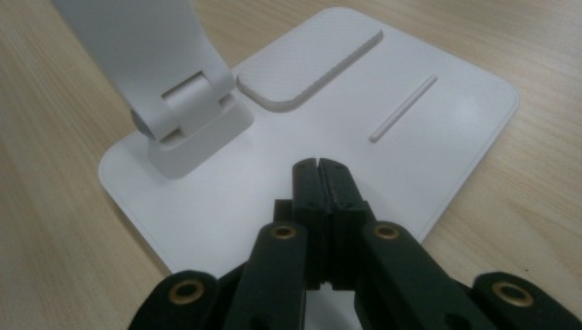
Q: Measure how far point 302,275 and point 140,85 are from each other.
Options: 3cm | 5cm | 8cm
A: 8cm
Q: Is point 302,275 less than 2.6cm from the camera?
Options: Yes | No
A: No
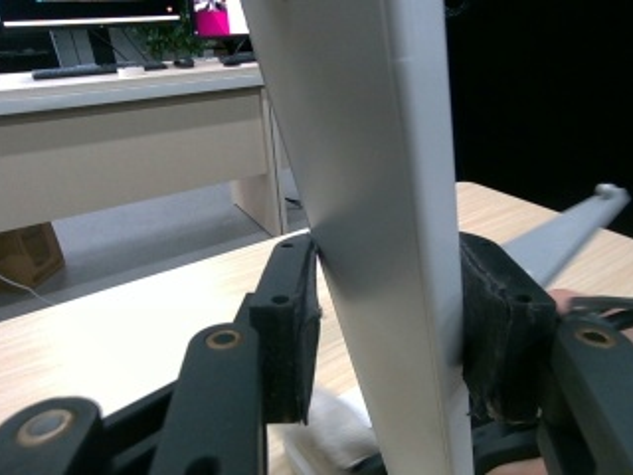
Q: Measure how far point 204,206 and point 218,192 are from each other.
Options: 4cm | 11cm | 19cm | 6cm
A: 19cm
Q: Is point 204,206 less than 100cm from the camera?
Options: Yes | No
A: No
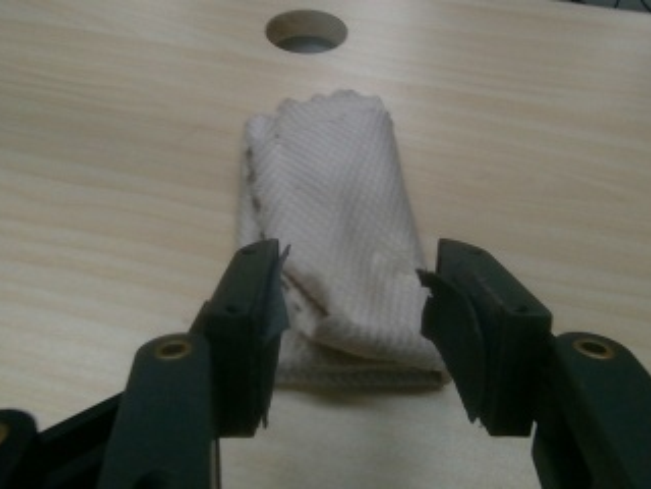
Q: Measure how far point 167,286 and point 171,21 are from each other.
Options: 18cm | 34cm
A: 18cm
Q: Is point 155,64 less than 10cm from the camera?
Options: Yes | No
A: No
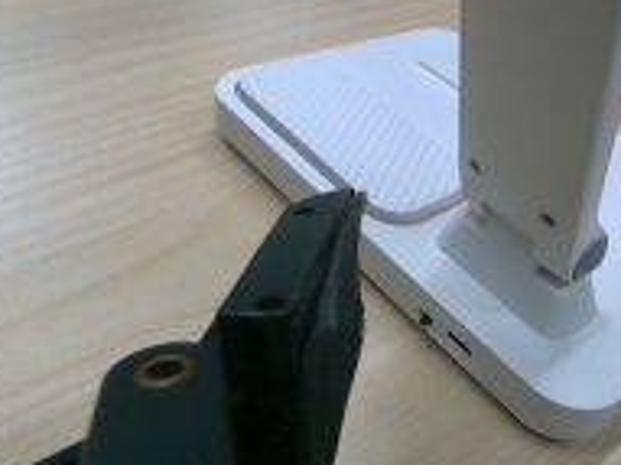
Q: Measure how far point 476,92 and point 300,369 are from each other.
Options: 21cm | 10cm
A: 10cm
Q: Is point 300,369 less than 10cm from the camera?
Options: Yes | No
A: Yes
